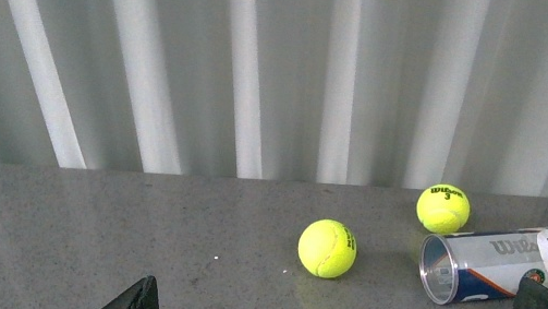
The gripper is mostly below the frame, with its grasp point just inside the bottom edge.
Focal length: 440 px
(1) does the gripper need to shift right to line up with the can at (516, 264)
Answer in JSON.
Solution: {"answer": true}
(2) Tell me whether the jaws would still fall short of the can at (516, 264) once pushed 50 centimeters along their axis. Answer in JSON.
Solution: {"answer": false}
